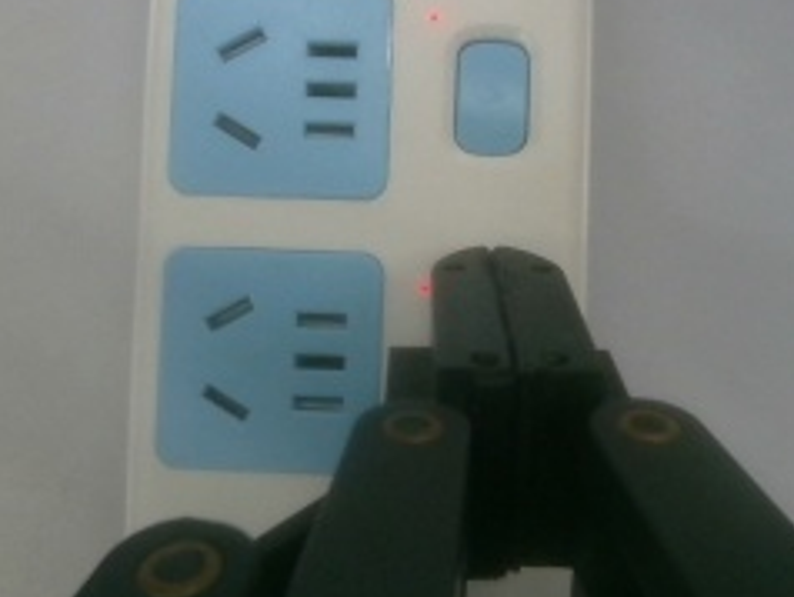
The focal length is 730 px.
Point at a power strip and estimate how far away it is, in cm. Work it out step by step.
Location: (365, 121)
Edge pixels: (145, 187), (585, 202)
Span in pixels = sqrt((585 - 145)^2 + (202 - 187)^2) = 440 px
Actual span ≈ 6.8 cm
Distance = focal length * actual span / span in pixels = 730 * 6.8 / 440 = 11.3 cm
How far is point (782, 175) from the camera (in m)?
0.141
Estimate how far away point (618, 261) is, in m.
0.141
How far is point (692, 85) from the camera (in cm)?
14.2
